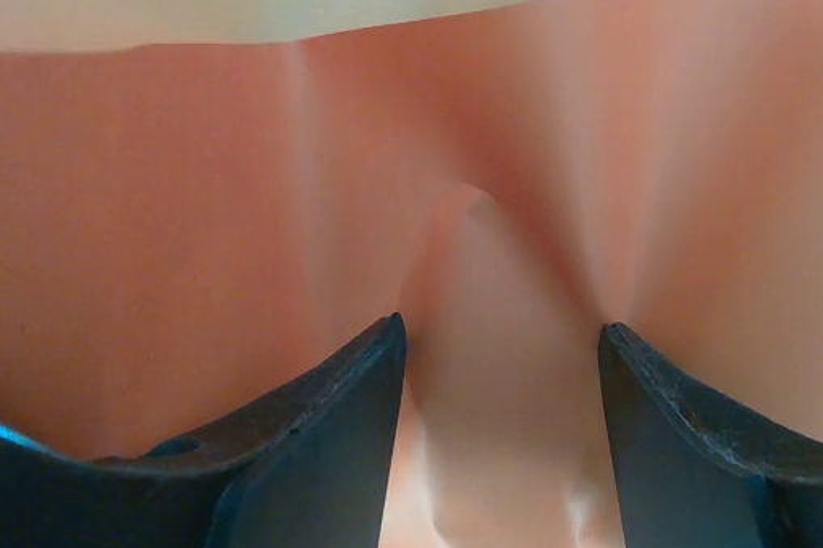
**how far from the paper at (742, 151) are the gripper tips right now
In millimetres, please.**
Approximately 68 millimetres.

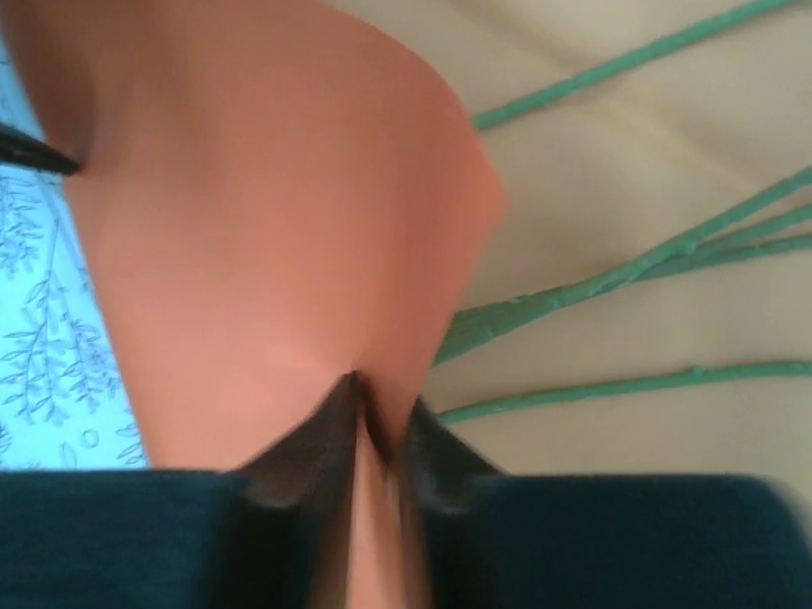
**how far from the paper at (286, 200) are the gripper tips right now
In millimetres, please.**
Approximately 71 millimetres.

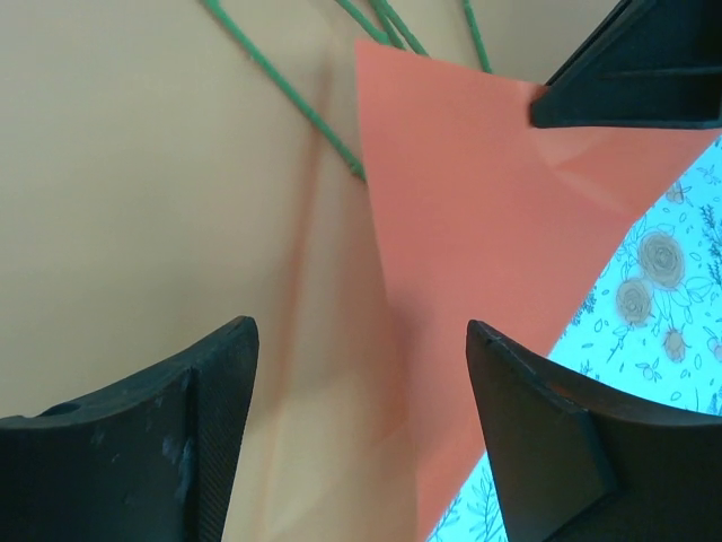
**how far from the orange paper at (502, 215) are the gripper tips right now
In millimetres, please.**
Approximately 127 millimetres.

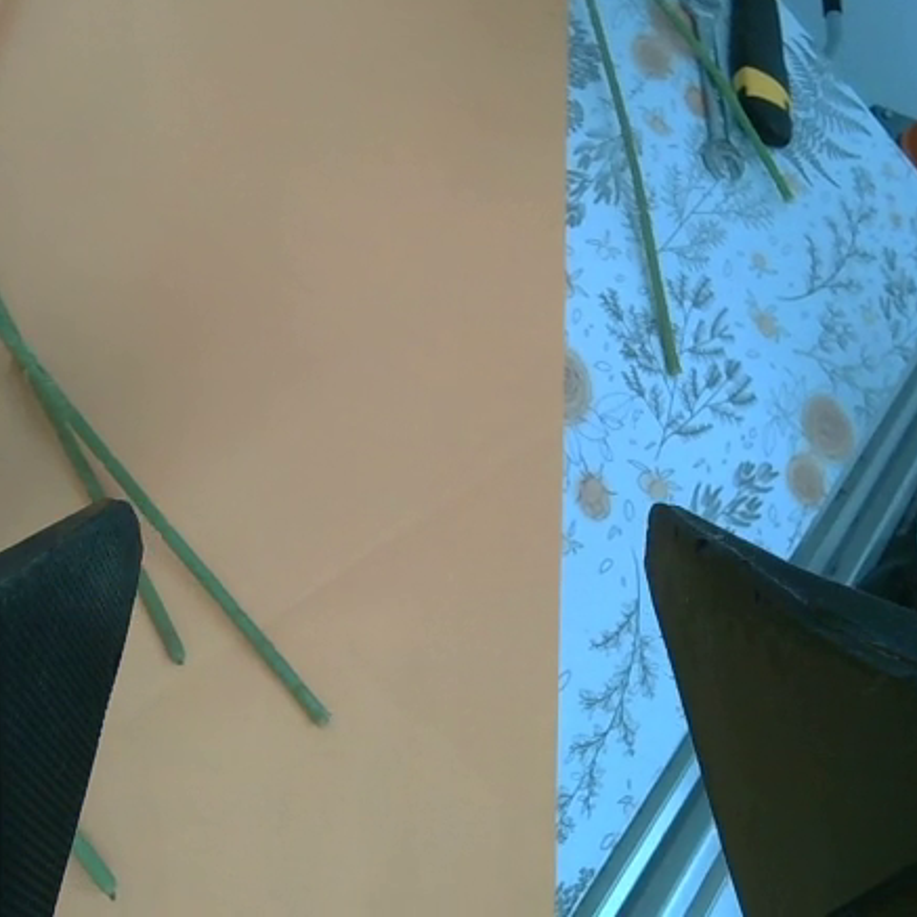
**how far from the wrench at (722, 160) are the gripper tips right now
In millimetres, please.**
Approximately 430 millimetres.

